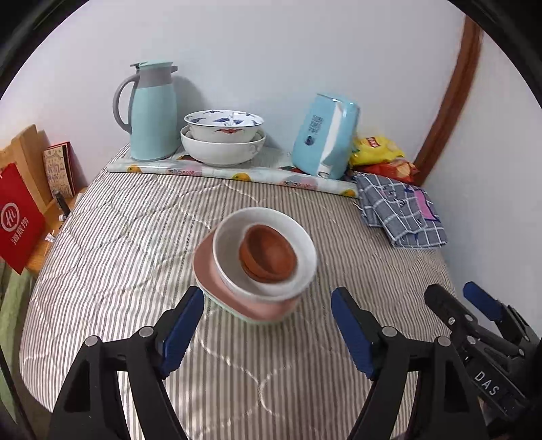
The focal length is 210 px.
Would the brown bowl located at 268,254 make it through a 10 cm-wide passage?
Yes
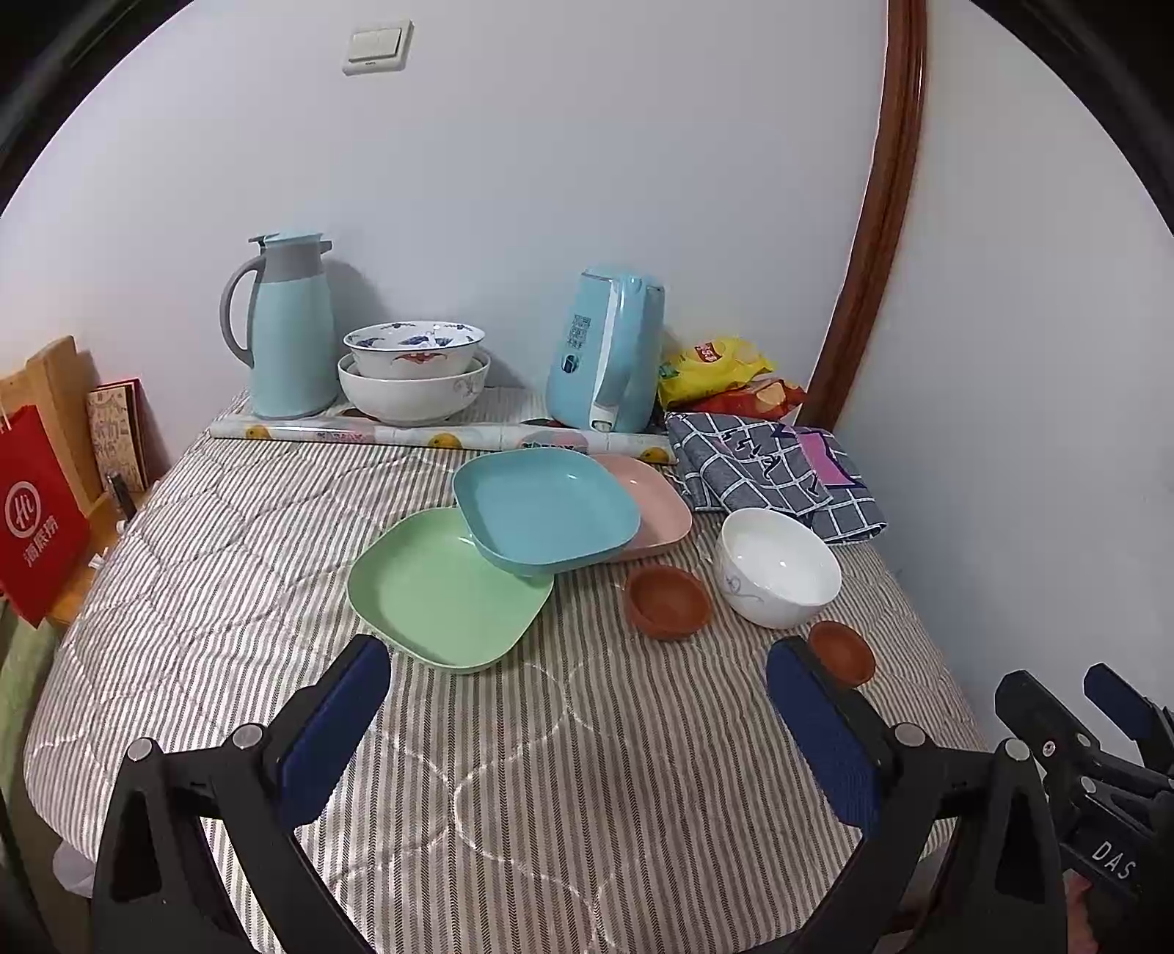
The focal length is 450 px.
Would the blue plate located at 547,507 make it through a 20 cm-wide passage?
Yes
